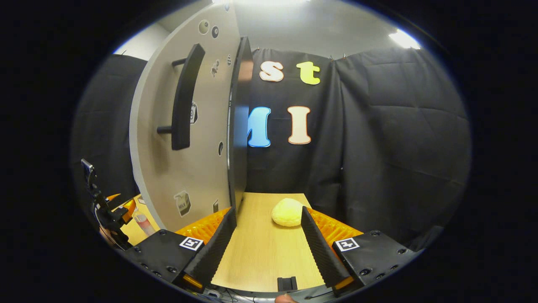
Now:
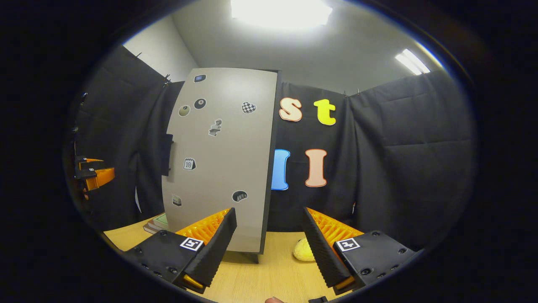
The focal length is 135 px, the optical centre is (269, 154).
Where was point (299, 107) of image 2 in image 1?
[280, 69]
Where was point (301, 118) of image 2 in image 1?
[282, 78]
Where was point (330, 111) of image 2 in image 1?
[314, 72]
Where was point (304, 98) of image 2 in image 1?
[286, 61]
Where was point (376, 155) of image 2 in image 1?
[364, 115]
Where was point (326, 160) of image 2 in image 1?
[309, 117]
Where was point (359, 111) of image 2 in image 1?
[344, 73]
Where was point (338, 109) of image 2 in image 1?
[323, 70]
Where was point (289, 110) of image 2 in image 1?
[270, 72]
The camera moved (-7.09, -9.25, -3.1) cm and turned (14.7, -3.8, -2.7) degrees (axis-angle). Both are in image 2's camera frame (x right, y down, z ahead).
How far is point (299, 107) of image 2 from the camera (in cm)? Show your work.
Same point in image 1: (280, 69)
Lens distortion: too large to triangulate
Estimated depth ~ 99.7 cm
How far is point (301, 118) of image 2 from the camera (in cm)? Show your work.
Same point in image 1: (282, 78)
Lens distortion: too large to triangulate
Estimated depth ~ 99.1 cm
